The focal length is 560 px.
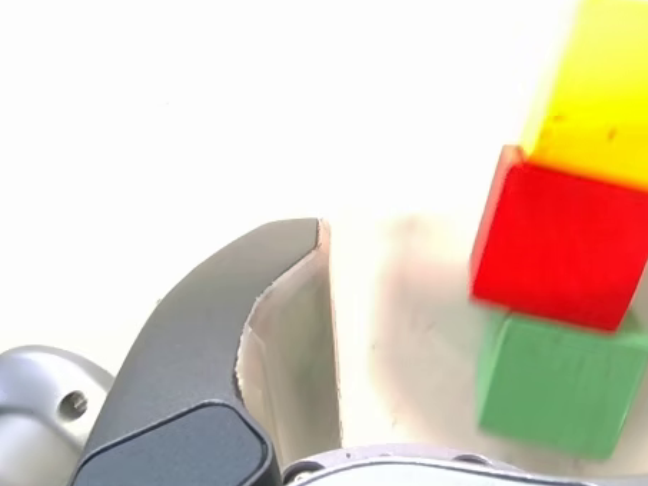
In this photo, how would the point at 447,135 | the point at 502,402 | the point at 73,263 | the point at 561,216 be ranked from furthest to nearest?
the point at 73,263, the point at 447,135, the point at 502,402, the point at 561,216

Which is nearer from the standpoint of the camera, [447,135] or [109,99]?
[447,135]

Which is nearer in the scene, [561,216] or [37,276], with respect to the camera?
[561,216]

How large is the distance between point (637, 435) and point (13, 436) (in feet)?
0.797

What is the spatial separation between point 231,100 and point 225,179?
0.092 feet

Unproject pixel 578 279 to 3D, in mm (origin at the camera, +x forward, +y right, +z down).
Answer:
(134, 62, 9)

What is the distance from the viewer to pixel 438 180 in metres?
0.187

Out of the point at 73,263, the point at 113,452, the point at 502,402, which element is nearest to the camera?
the point at 113,452

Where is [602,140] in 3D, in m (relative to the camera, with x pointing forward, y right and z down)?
(0.119, 0.059, -0.022)

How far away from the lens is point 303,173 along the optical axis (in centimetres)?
19.8

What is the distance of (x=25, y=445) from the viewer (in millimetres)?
223

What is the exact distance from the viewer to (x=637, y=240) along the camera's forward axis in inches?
5.04

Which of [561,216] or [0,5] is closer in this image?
[561,216]

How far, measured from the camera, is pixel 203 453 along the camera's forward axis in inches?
2.65

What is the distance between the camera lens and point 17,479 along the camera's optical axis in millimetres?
210

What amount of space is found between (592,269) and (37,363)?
8.85 inches

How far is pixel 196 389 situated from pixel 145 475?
0.045ft

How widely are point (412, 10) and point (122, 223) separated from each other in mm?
134

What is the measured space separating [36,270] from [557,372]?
21.1 centimetres

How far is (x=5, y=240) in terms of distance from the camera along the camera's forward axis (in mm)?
240

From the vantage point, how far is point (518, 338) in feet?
0.473

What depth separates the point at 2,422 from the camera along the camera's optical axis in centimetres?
23.1

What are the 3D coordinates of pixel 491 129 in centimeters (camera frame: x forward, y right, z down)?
(17.8, 5.3, -3.6)
